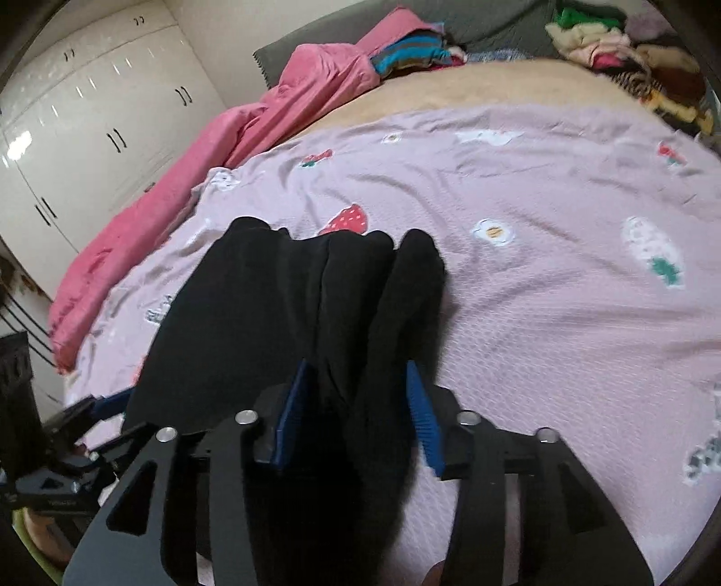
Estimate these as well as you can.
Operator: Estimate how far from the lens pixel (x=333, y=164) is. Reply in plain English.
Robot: That's 0.387 m.
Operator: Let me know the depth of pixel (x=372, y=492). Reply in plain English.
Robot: 0.099 m.
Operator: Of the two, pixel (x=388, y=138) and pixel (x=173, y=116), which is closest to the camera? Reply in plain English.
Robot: Pixel (x=388, y=138) is closest.
